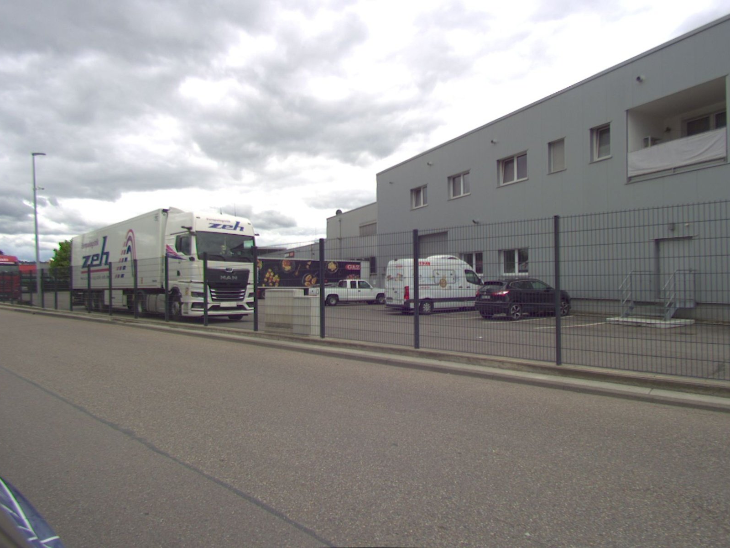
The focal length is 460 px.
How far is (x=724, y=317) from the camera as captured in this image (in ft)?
47.8

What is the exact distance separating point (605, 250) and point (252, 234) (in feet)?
45.4

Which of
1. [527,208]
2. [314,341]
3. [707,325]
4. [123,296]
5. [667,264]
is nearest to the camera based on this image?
[314,341]

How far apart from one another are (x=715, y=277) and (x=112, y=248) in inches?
934

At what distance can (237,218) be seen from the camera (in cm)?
1629

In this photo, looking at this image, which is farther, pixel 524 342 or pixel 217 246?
pixel 217 246

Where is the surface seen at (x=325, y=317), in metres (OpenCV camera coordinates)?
(-0.85, 0.89, 9.72)

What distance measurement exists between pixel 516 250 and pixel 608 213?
5.40 m

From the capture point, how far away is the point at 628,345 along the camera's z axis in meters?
9.44

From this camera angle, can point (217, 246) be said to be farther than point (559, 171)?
No

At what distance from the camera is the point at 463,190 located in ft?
87.3

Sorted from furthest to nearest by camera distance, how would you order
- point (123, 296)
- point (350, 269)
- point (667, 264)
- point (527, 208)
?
point (350, 269) → point (527, 208) → point (123, 296) → point (667, 264)

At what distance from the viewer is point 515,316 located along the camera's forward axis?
1732 cm

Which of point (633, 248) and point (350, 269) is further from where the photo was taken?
point (350, 269)

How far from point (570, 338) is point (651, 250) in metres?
7.96

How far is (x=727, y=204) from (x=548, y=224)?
7142 mm

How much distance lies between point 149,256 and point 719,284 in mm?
19898

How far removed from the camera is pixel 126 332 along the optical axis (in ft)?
48.3

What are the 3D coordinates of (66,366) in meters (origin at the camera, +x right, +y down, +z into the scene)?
(-5.71, 1.71, 8.84)

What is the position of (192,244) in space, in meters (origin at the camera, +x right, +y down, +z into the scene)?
(-5.58, -0.93, 14.90)

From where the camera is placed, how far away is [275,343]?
1041 centimetres

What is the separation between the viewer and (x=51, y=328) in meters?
17.2

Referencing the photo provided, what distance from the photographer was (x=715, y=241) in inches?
577
